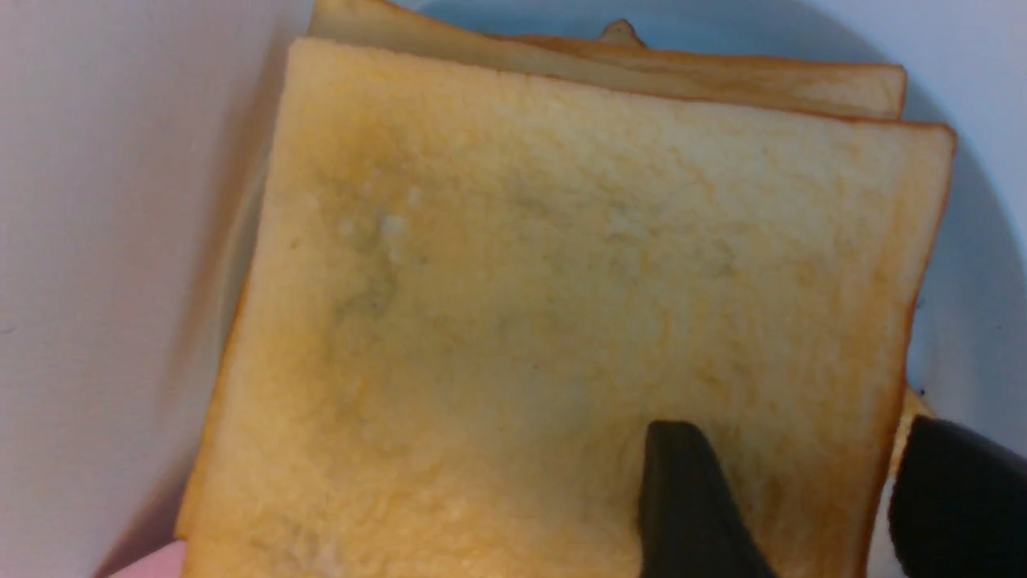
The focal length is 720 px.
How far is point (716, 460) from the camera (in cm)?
10.3
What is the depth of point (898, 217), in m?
0.115
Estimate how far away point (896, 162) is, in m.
0.115
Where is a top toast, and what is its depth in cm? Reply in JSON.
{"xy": [562, 281], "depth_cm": 12.1}
